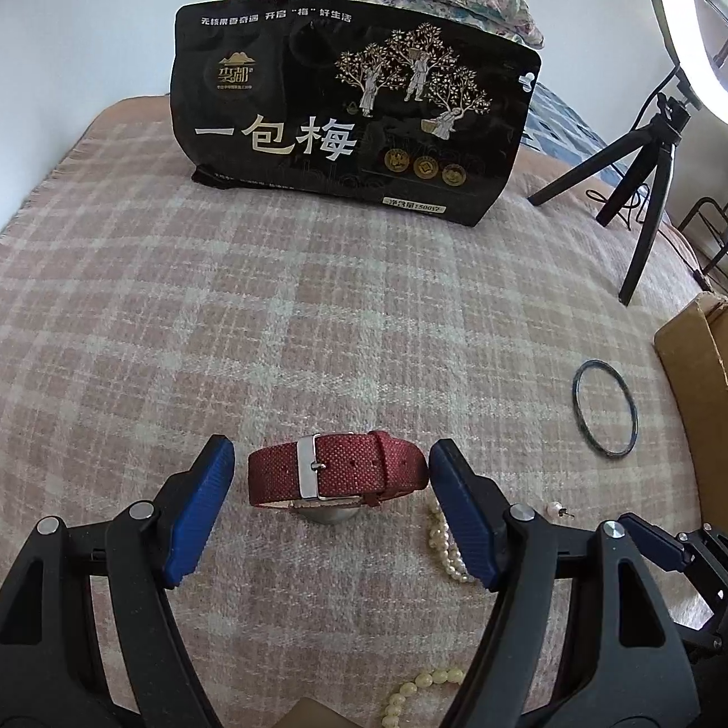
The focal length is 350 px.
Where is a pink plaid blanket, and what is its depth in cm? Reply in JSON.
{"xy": [159, 314], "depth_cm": 17.3}
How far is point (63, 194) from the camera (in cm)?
22.3
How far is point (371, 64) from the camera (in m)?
0.152
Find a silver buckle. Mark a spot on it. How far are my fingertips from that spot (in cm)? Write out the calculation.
Where the fingertips would meet: pixel (327, 443), depth ~ 13.1 cm
Silver buckle: pixel (307, 469), depth ~ 9.6 cm
Forward = object depth - fingertip depth = 9.6 - 13.1 = -3.5 cm
Right of the fingertips ~ -0.6 cm
Down from the fingertips ~ -0.1 cm
Straight-line distance = sqrt(forward**2 + right**2 + down**2) = sqrt((-3.5)**2 + (-0.6)**2 + (-0.1)**2) = 3.6 cm
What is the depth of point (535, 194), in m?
0.279
